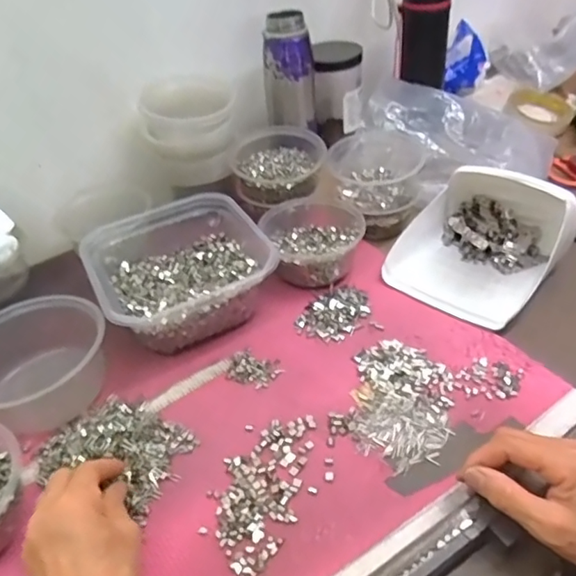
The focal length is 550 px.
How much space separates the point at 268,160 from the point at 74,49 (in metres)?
0.262

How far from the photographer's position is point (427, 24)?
2.494 ft

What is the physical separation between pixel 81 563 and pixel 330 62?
67.1 cm

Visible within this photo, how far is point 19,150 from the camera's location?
658 mm

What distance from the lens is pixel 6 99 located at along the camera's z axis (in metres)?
0.636

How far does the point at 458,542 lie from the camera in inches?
14.50

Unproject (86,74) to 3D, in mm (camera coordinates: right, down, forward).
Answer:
(-244, -258, 661)

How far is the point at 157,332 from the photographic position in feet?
1.665

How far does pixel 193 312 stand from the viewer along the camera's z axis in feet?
1.669

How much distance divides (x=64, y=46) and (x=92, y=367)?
0.389 metres

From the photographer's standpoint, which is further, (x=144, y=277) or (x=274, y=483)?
(x=144, y=277)

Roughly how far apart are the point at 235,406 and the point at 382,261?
236 millimetres

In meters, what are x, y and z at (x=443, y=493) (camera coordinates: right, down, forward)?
(0.117, 0.155, 0.410)

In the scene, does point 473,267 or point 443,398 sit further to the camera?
point 473,267

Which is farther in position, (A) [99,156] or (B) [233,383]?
(A) [99,156]

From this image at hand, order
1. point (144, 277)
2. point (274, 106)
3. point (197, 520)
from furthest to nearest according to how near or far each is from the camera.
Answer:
point (274, 106), point (144, 277), point (197, 520)

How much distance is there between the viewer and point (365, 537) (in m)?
0.395

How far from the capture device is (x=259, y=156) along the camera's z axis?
680 mm

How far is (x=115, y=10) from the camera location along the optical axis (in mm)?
634

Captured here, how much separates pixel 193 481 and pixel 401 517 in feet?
0.540

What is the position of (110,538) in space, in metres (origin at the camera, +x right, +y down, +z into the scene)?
(-0.111, 0.156, 0.340)

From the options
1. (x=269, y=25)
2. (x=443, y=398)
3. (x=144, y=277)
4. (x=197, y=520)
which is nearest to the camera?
(x=197, y=520)

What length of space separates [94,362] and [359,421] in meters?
0.249
